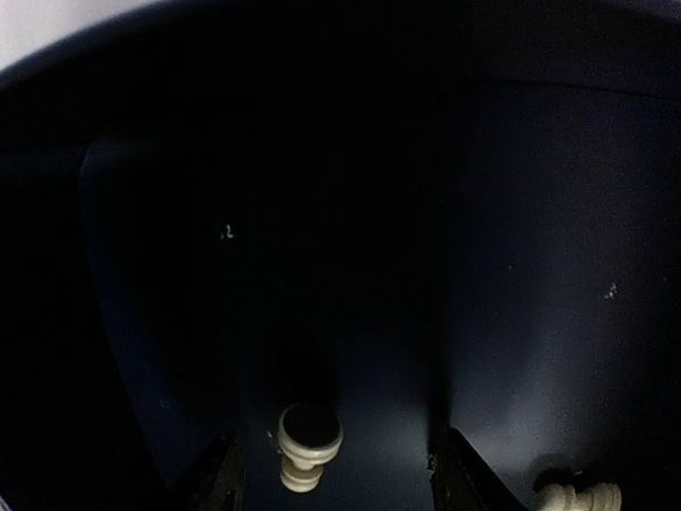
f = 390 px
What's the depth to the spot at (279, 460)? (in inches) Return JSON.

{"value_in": 4.1}

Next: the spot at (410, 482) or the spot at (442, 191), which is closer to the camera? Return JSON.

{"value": "spot at (442, 191)"}

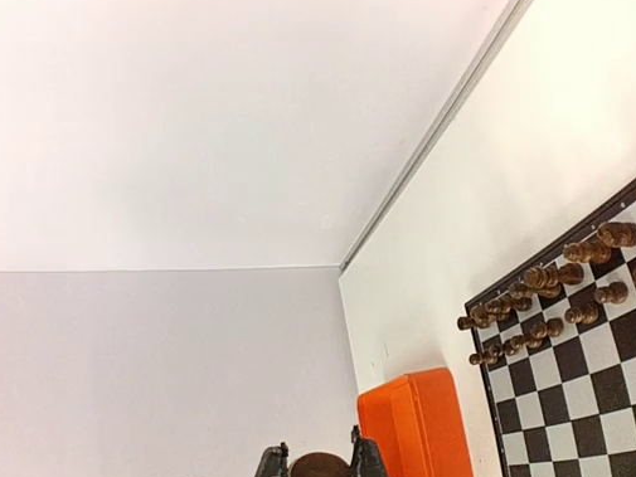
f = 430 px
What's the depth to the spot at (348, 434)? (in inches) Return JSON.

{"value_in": 29.3}

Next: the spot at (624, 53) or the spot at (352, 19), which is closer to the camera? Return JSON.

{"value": "spot at (624, 53)"}

